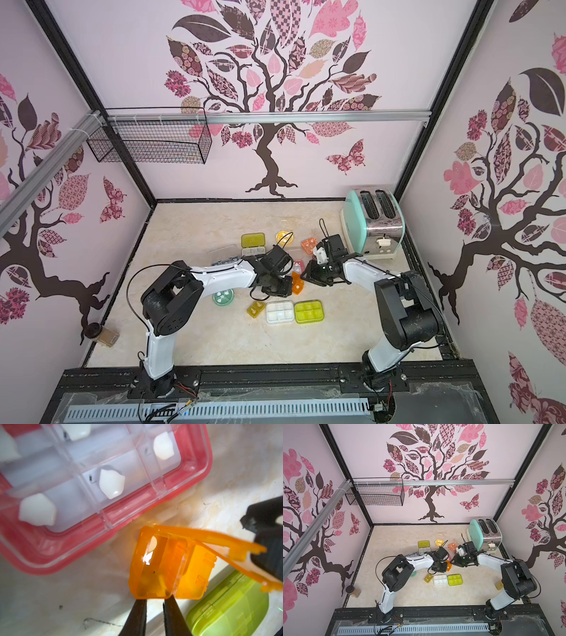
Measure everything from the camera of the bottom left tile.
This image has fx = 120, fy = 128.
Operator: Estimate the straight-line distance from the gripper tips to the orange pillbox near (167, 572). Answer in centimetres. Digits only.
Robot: 2.6
